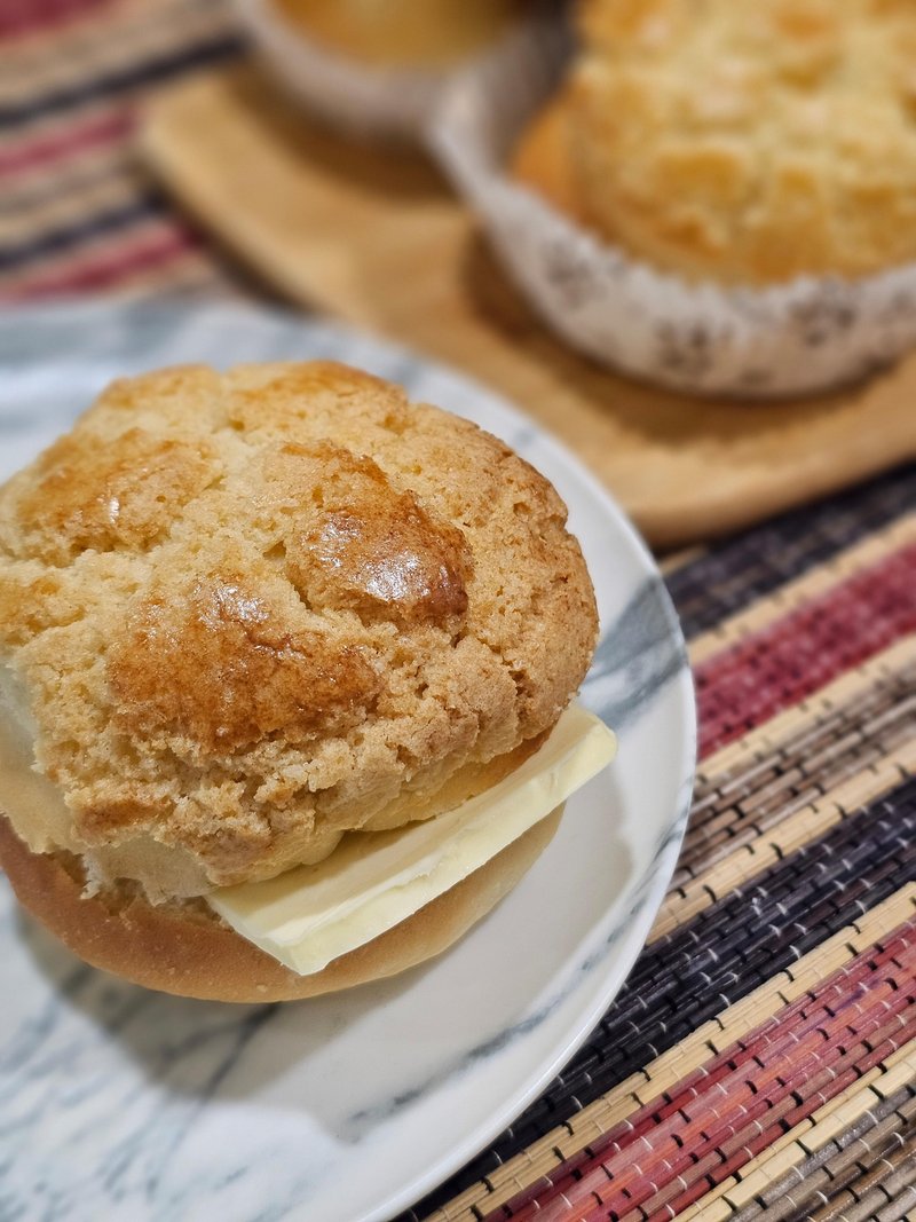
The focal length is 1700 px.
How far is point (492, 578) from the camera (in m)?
0.24
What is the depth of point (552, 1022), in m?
0.24
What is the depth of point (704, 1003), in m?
0.26
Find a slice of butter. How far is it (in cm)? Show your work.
Pixel: (408, 857)
Opposite edges: (251, 941), (614, 743)
Span in pixels = √((614 - 251)² + (941 - 743)²) = 413 px
Physical span ≈ 5.8 cm
Depth = focal length × physical span / span in pixels = 1700 × 5.8 / 413 = 23.9 cm
